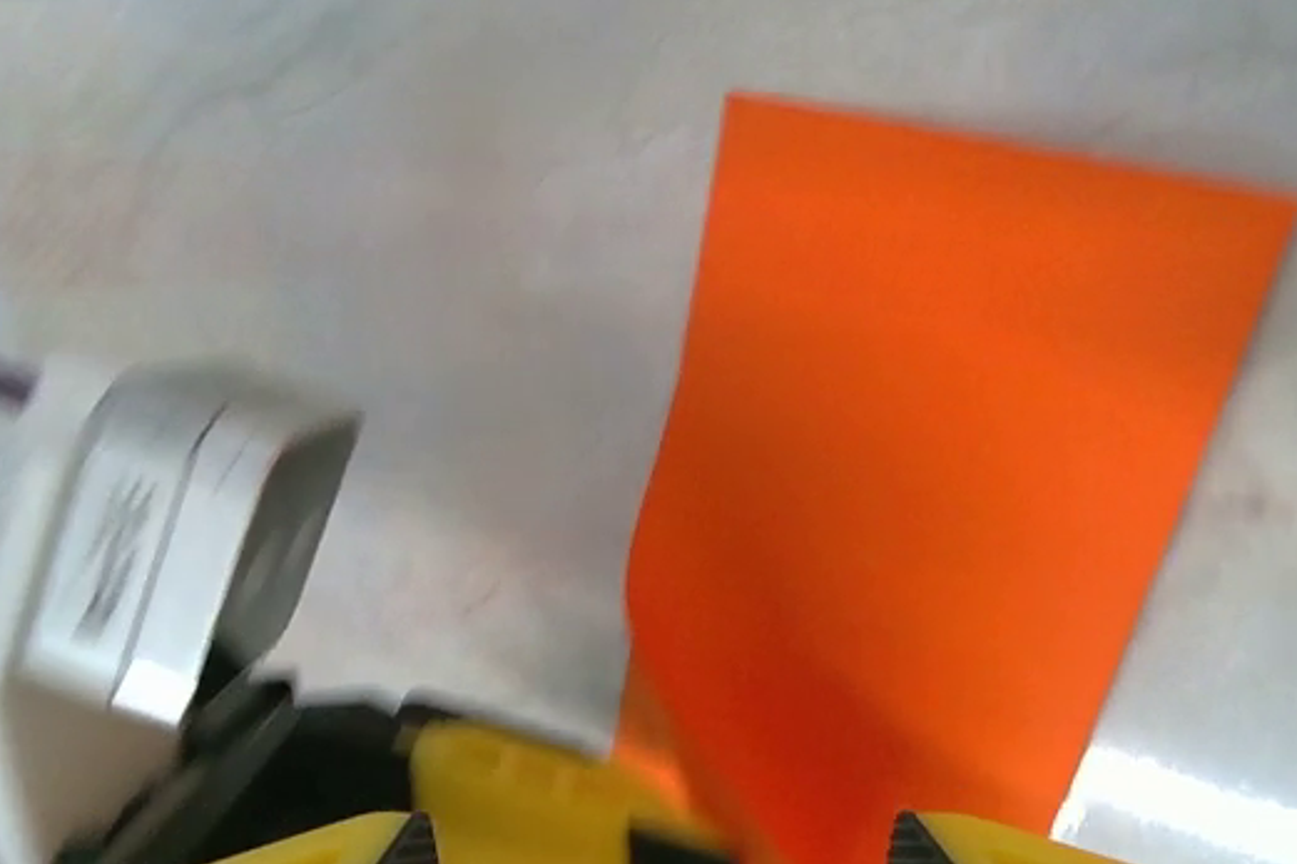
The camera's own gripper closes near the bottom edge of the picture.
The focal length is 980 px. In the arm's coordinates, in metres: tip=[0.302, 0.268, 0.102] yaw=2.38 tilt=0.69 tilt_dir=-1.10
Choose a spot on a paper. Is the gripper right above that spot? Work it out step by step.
Paper: pixel (959, 466)
Spot straight below the gripper: (1006, 591)
Offset right in the image ≈ -0.010 m
Offset up in the image ≈ 0.021 m
Image right, in the arm's axes = (cos(yaw), sin(yaw)) = (cos(2.38), sin(2.38)) = (-0.724, 0.690)
Image up, in the arm's axes = (-sin(yaw), cos(yaw)) = (-0.690, -0.724)
Move = offset right × image right + offset up × image up = -0.010 × (-0.724, 0.690) + 0.021 × (-0.690, -0.724) = (-0.007, -0.022) m
Goal = tip + move = (0.302, 0.268) + (-0.007, -0.022) = (0.295, 0.246) m
Distance to move = √((-0.007)² + (-0.022)²) = 0.023 m
Lined up (within 0.02 m)? 0.023 ≥ 0.02, so no
